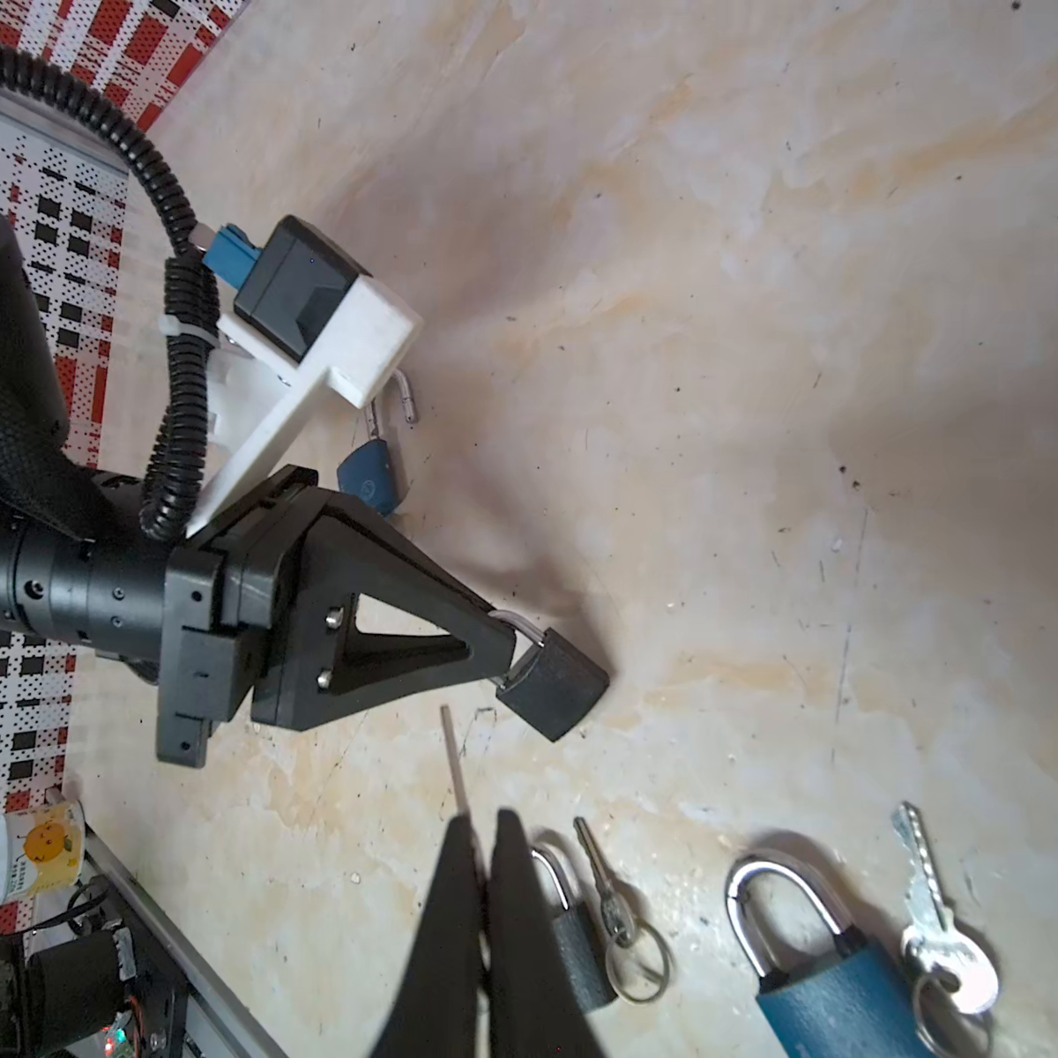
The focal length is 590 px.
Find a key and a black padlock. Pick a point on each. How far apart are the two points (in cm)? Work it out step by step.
Key: at (941, 949), depth ~ 14.7 cm
Black padlock: at (553, 685), depth ~ 21.0 cm
Difference across the image ~ 9.8 cm
Depth difference = 21.0 - 14.7 = 6.3 cm
Total distance = sqrt(difference across the image**2 + depth difference**2) = sqrt(9.8**2 + 6.3**2) = 11.7 cm
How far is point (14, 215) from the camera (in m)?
0.689
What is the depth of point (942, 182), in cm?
16.3
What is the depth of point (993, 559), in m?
0.149
